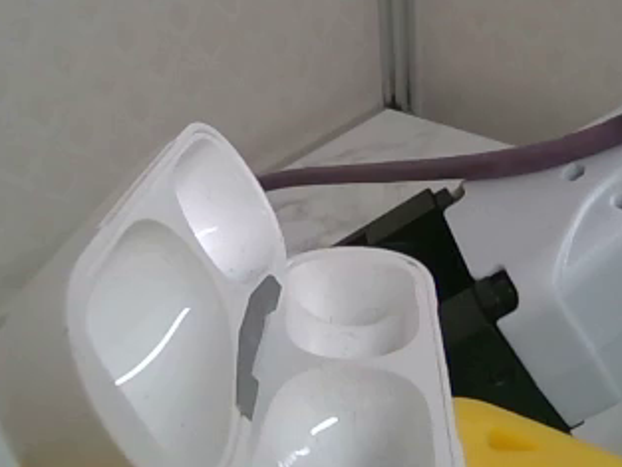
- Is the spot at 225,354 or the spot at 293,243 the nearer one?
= spot at 225,354
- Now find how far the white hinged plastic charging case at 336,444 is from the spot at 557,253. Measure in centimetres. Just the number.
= 12.9
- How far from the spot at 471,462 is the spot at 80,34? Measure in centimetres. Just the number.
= 66.5
